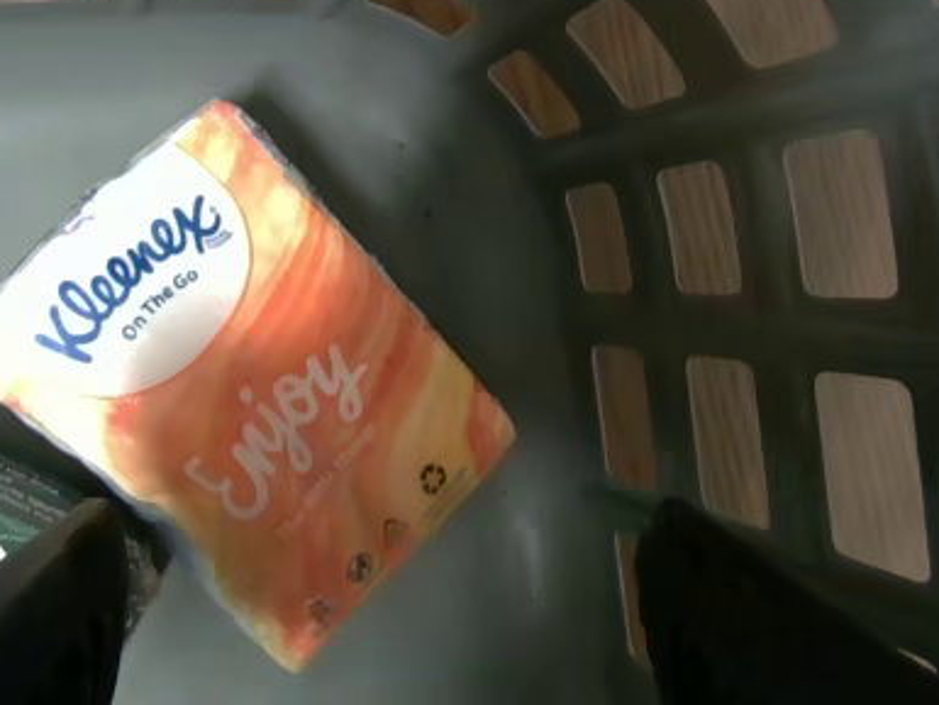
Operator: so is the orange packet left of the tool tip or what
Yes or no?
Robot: yes
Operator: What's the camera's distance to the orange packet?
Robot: 4.4 inches
